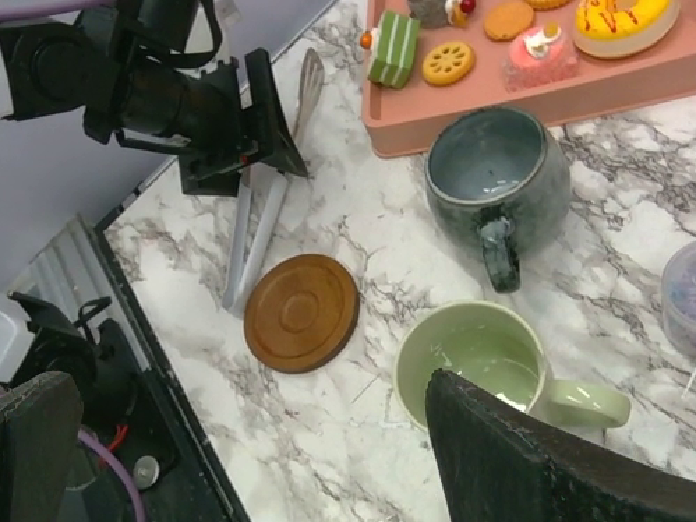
Which is safer from a crop that removes the bottom part of the photo, the donut at x=626, y=11 or the grey-blue mug at x=495, y=168?
A. the donut B. the grey-blue mug
Answer: A
In which direction, left or right, would the shiny metal utensil at x=240, y=267 travel across the frame if it were taken away from the middle?
A. left B. right
Answer: A
For a narrow frame that holds only half the photo, right or left, which half should go in so the shiny metal utensil at x=240, y=267 is excluded?
A. right B. left
Answer: A
Ranking the objects by how close they appear to the image's bottom edge, closest first, does the donut at x=626, y=11 rank above the grey-blue mug at x=495, y=168?
A. no B. yes
Answer: A
Would a robot that believes the donut at x=626, y=11 is further left than the grey-blue mug at x=495, y=168 in this view be mistaken?
A. no B. yes
Answer: B
